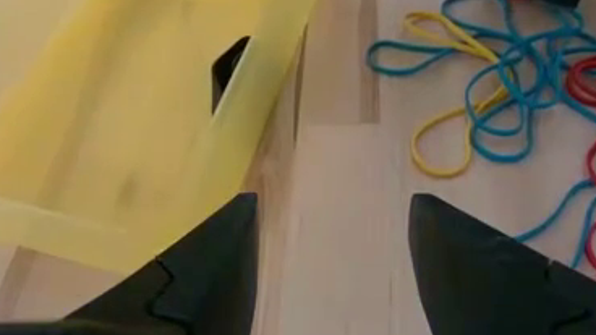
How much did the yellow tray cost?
Can't tell from the photo.
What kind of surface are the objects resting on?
They are resting on a light-coloured wooden surface.
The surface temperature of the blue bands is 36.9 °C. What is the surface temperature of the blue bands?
36.9 °C
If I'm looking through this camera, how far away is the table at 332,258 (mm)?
237
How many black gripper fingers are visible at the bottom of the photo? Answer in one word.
Two
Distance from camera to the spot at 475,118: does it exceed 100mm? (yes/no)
Yes
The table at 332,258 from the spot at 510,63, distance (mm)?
149
